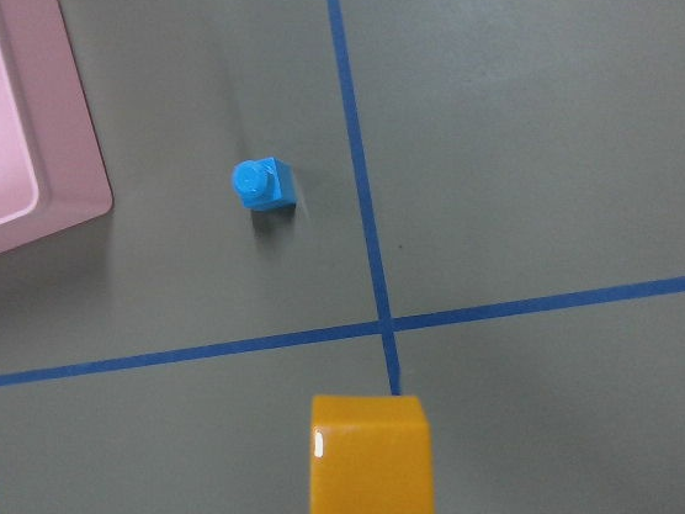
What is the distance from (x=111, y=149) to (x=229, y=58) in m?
0.13

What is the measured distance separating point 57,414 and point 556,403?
0.41 metres

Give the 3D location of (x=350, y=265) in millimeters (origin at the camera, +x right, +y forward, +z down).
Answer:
(6, 437, 7)

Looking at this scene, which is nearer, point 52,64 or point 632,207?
point 632,207

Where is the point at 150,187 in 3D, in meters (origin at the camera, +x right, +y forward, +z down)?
(-0.161, 0.473, -0.058)

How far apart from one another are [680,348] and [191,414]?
366 mm

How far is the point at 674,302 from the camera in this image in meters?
0.39

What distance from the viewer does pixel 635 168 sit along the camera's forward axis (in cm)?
39.3

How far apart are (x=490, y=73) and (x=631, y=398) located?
0.25 m

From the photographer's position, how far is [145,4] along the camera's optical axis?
47.3 centimetres

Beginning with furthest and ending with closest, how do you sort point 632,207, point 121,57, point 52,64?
1. point 121,57
2. point 52,64
3. point 632,207

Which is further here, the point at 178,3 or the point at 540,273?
the point at 178,3

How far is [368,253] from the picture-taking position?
43.3cm

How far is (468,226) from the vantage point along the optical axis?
0.42 metres

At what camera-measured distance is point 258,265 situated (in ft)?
1.49

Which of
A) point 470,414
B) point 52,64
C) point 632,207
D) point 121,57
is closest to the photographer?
point 632,207

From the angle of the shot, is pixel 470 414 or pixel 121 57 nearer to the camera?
pixel 470 414

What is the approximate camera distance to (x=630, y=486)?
0.40m

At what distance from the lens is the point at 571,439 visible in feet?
1.32

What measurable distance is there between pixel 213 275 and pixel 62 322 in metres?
0.15

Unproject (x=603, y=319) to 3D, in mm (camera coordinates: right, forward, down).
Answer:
(179, 398, 43)

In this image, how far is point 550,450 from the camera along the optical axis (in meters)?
0.41

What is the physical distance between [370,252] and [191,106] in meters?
0.19
